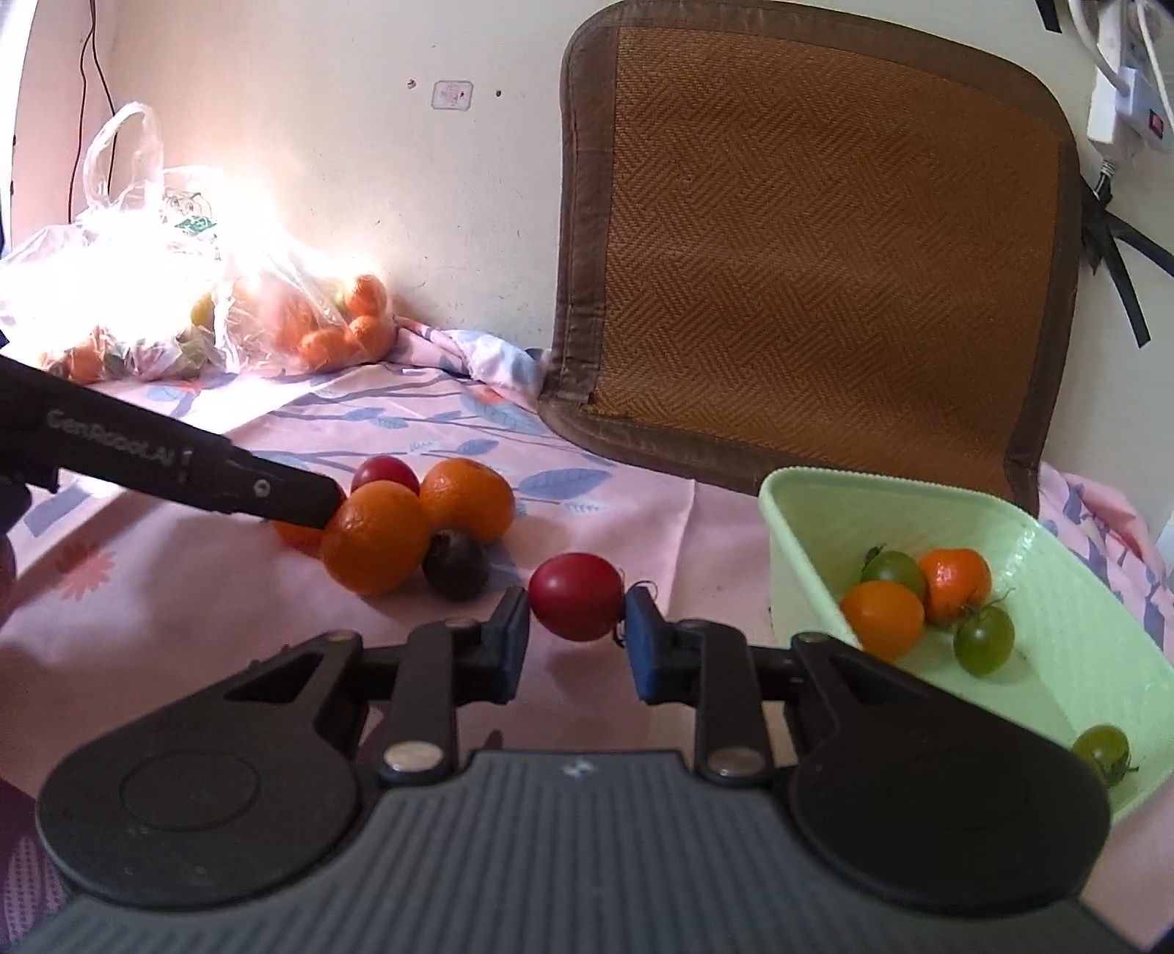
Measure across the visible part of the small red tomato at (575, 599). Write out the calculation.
Real span ≈ 2.4 cm
Endpoints: (575, 552), (575, 641)
Span in pixels = 641 - 552 = 89 px
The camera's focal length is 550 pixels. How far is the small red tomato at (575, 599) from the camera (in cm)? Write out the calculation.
Depth = focal length · real span / span in pixels = 550 · 2.4 / 89 = 14.8 cm
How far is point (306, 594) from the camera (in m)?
0.173
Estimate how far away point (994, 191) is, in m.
0.246
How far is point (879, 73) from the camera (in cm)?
23.9
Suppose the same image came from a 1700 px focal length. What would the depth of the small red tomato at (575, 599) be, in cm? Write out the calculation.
Depth = focal length · real span / span in pixels = 1700 · 2.4 / 89 = 45.8 cm
